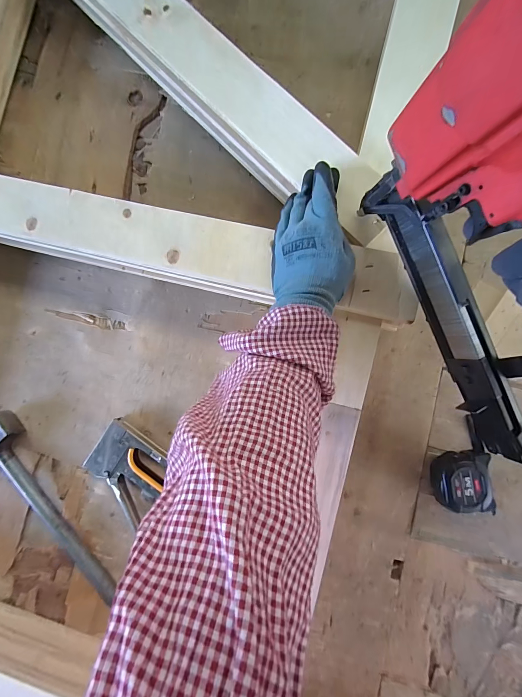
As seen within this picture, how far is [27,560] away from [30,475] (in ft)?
0.419

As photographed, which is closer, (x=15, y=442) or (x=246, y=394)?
(x=246, y=394)

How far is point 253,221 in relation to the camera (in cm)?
45.0

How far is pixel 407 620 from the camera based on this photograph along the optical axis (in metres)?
0.403

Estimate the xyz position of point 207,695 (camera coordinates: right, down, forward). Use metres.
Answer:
(-0.020, 0.127, 0.113)

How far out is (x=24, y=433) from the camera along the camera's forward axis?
0.465 metres

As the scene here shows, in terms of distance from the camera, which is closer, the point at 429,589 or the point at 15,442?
the point at 429,589

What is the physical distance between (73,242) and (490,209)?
431mm

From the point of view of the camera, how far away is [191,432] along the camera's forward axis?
0.194 meters

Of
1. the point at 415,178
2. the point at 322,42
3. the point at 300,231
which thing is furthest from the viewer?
the point at 322,42

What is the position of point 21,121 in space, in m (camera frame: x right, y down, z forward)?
(-0.391, -0.371, 0.505)

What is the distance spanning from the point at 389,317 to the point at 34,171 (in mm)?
581

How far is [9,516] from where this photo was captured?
0.459 metres

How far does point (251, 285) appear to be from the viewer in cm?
36.0

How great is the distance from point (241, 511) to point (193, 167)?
0.483m

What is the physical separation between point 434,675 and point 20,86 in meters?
1.056

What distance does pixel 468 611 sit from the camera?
397mm

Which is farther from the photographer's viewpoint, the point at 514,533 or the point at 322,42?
the point at 322,42

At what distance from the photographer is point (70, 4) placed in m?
0.495

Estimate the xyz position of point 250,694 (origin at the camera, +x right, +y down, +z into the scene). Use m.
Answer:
(-0.004, 0.126, 0.113)

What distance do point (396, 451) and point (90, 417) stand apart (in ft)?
1.439

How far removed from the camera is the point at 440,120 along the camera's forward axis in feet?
0.630

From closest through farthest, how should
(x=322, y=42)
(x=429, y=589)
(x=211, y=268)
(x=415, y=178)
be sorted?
1. (x=415, y=178)
2. (x=211, y=268)
3. (x=429, y=589)
4. (x=322, y=42)
